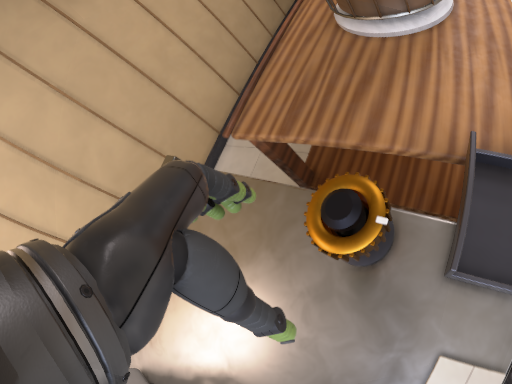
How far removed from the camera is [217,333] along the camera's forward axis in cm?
47.6

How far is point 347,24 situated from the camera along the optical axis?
601 mm

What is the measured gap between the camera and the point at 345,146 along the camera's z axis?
1.646 ft

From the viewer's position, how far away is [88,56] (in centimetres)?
123.0

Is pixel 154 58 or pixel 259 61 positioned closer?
pixel 154 58

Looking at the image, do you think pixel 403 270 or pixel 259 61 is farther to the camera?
pixel 259 61

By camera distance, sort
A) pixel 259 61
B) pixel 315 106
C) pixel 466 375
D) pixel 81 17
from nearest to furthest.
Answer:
pixel 466 375
pixel 315 106
pixel 81 17
pixel 259 61

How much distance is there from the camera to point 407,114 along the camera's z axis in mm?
427

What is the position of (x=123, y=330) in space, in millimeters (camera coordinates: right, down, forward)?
(-39, 41, 61)

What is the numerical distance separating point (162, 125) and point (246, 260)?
1545 mm

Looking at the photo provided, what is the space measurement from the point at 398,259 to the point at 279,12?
2.940 metres

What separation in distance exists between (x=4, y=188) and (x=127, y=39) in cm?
125.8

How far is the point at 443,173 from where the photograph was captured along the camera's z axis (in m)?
0.665

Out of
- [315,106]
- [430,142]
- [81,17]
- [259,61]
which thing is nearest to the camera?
[430,142]

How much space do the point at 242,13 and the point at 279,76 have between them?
1.912m

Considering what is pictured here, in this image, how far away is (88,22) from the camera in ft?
3.773

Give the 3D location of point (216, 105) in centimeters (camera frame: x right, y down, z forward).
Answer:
(-33.6, -73.5, 207.2)

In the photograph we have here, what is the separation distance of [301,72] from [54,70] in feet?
4.859

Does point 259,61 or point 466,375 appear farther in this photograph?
point 259,61

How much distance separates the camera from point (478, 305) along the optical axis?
0.239m

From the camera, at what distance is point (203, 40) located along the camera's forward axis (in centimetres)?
182.6

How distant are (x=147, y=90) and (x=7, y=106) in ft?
3.229

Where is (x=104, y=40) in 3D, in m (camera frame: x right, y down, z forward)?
(-0.999, -0.999, 1.273)
